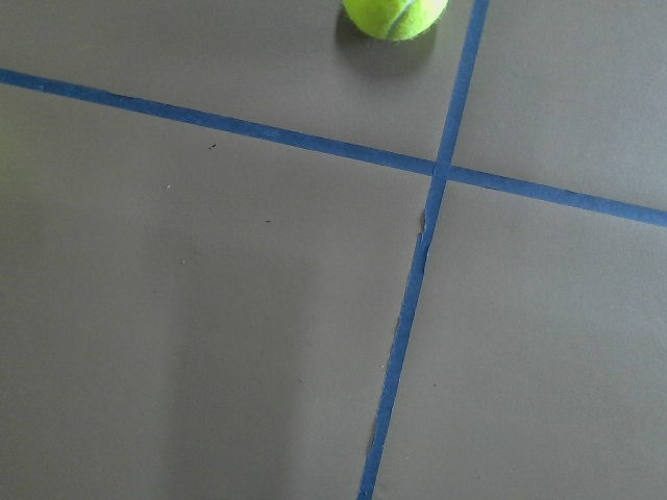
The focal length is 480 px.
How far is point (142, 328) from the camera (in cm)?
34.5
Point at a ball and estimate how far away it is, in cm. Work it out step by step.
Pixel: (388, 20)
Edges: (352, 20), (437, 20)
Size in pixels = 437 - 352 = 85 px
True size ≈ 5.2 cm
Depth = focal length × true size / size in pixels = 480 × 5.2 / 85 = 29.4 cm
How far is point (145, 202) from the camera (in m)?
0.342
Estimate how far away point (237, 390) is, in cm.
34.4
